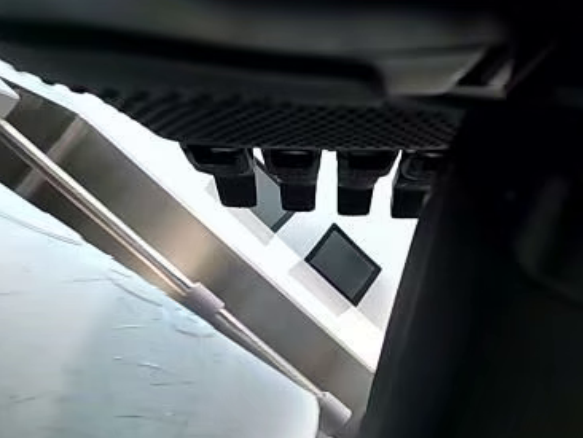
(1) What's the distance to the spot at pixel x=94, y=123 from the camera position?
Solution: 13.4 in
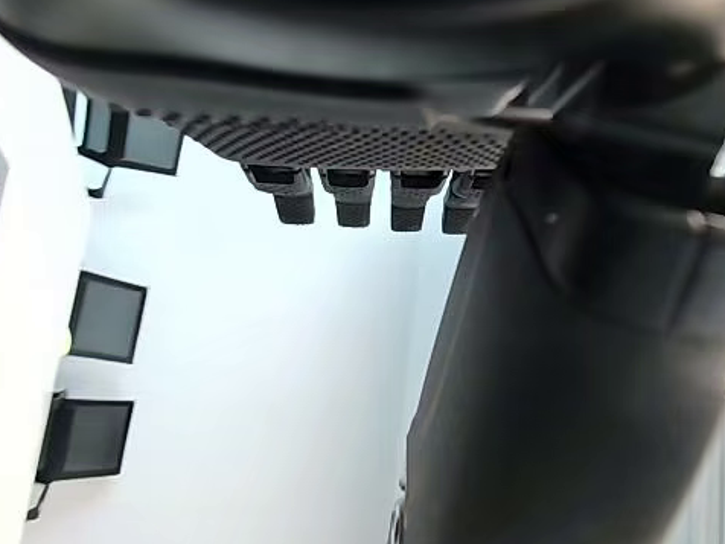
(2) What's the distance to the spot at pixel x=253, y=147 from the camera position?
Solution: 3.2 in
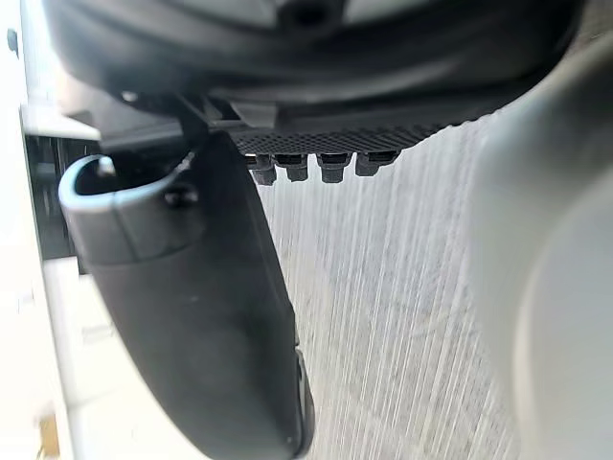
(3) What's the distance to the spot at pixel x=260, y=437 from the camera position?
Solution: 2.6 in
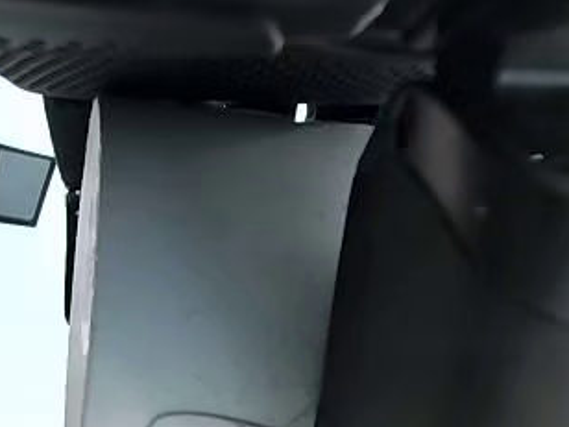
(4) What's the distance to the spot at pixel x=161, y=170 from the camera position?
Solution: 3.0 in
